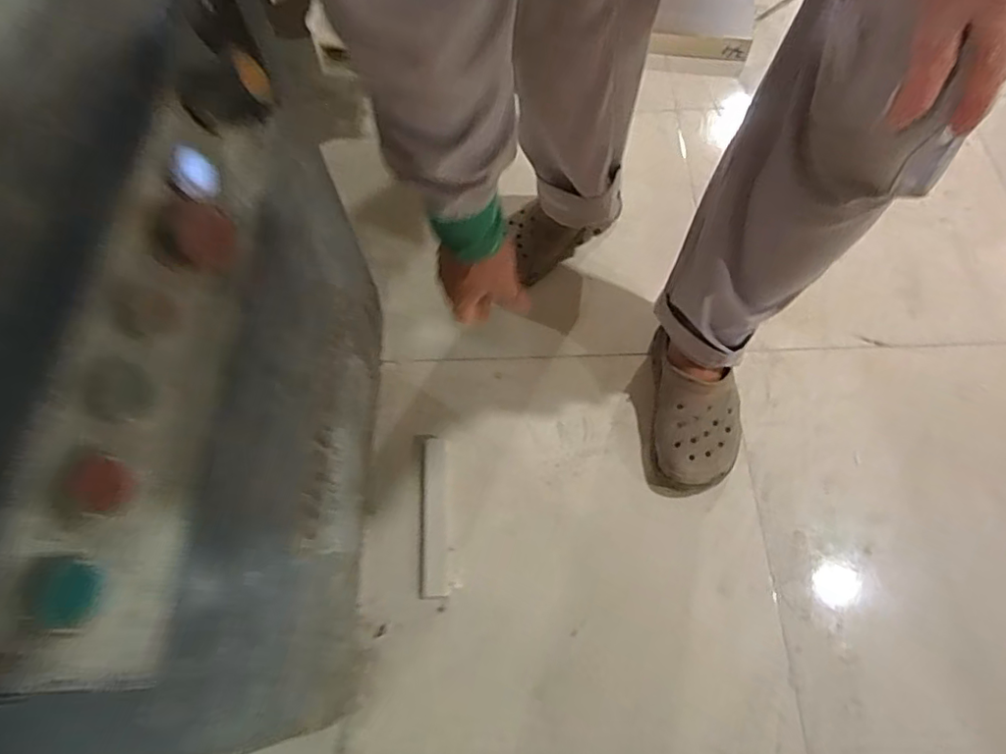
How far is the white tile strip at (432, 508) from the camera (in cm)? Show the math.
Edge pixels: (434, 436), (433, 599)
Real span: about 20.9 cm
Span in the image = sqrt((434 - 433)^2 + (599 - 436)^2) = 163 px
Focal length: about 580 px
Distance from the camera = focal length * real span / span in the image = 580 * 20.9 / 163 = 74.4 cm
